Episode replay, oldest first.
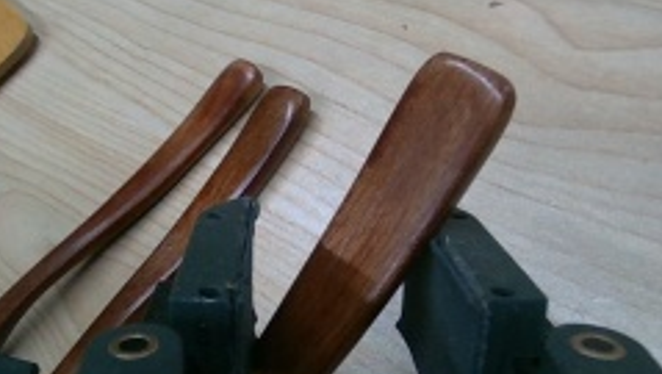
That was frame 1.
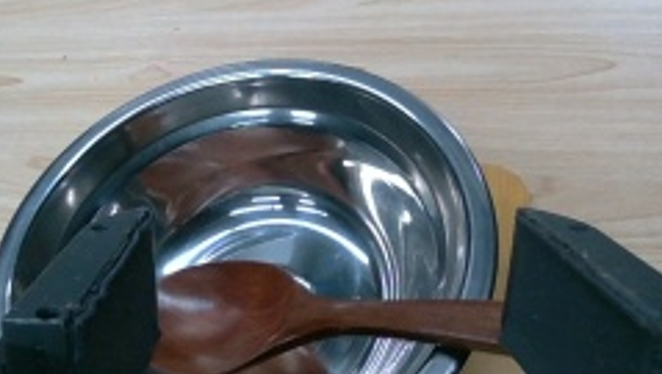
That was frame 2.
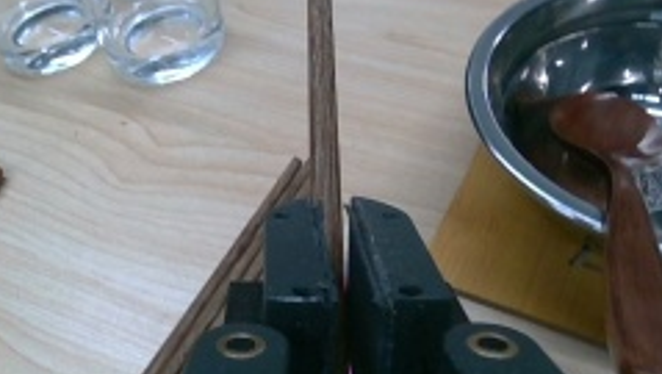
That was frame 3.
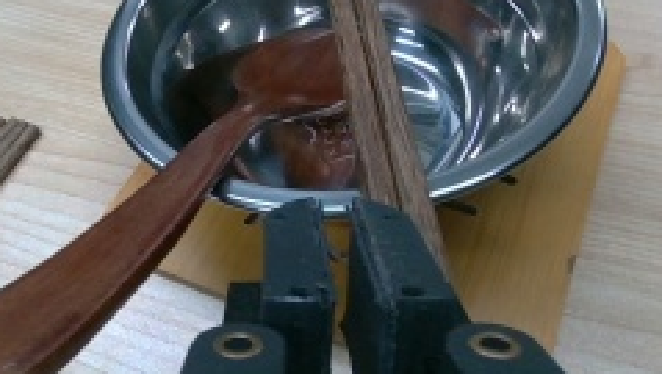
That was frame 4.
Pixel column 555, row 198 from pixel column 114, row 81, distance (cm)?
13.1
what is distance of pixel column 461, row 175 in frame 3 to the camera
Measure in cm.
25.0
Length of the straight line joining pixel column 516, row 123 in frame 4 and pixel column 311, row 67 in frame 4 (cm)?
6.8
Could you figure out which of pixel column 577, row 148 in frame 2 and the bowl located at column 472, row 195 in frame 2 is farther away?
pixel column 577, row 148 in frame 2
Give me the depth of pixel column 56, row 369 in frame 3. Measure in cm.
20.7
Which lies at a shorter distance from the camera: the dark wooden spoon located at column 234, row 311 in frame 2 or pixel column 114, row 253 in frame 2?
pixel column 114, row 253 in frame 2
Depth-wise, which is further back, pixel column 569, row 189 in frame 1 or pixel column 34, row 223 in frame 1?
pixel column 34, row 223 in frame 1
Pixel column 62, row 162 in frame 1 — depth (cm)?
20.1
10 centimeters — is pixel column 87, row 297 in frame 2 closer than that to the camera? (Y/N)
Y
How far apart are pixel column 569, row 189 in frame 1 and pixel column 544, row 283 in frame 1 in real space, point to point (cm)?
2.2
